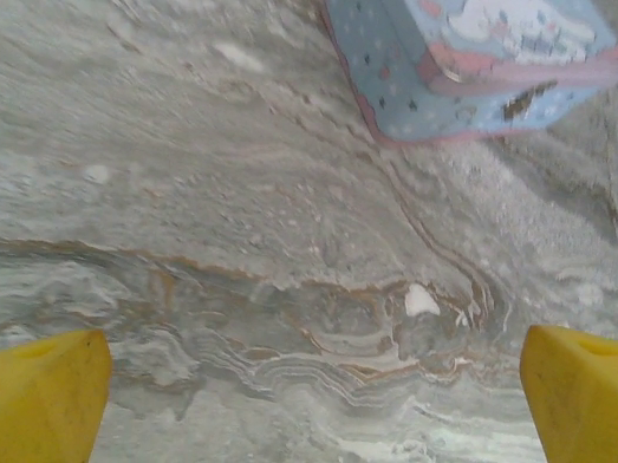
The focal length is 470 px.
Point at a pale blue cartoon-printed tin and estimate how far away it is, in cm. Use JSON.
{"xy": [468, 32], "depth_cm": 25.7}
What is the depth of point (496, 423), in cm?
23.7
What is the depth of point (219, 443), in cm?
19.0
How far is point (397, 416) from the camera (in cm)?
22.1
